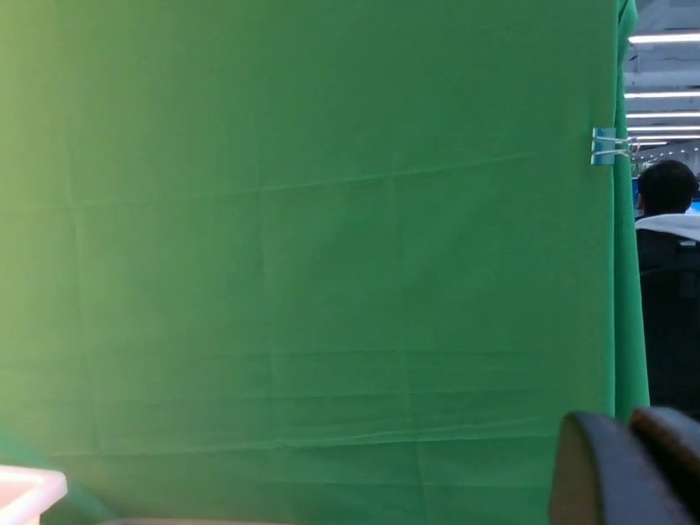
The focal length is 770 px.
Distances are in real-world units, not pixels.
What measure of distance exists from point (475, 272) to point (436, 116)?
14.3 cm

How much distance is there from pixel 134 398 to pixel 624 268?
48.0 centimetres

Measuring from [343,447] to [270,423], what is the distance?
0.07 m

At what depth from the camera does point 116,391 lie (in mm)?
770

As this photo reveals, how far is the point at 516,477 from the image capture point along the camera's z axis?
71.6 centimetres

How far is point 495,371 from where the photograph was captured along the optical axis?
70.6cm

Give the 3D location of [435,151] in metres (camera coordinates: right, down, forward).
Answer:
(0.076, -0.099, 0.688)

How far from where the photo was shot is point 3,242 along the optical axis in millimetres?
764

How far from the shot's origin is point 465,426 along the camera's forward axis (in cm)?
71.9

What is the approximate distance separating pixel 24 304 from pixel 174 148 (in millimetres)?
225

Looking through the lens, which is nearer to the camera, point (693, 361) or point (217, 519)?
point (217, 519)

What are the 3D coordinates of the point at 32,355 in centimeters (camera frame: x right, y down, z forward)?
(-32.1, 9.4, 77.8)

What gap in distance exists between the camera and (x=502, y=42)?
0.66m

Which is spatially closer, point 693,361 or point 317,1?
point 317,1

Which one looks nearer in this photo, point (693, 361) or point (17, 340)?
point (17, 340)

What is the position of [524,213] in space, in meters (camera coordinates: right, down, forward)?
(0.153, -0.043, 0.681)

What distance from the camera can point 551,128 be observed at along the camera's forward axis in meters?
0.67

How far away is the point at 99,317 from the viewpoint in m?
0.76

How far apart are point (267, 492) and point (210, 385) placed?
0.392 feet

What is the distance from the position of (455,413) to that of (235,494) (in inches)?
9.26

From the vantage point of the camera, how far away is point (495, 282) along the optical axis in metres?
0.69
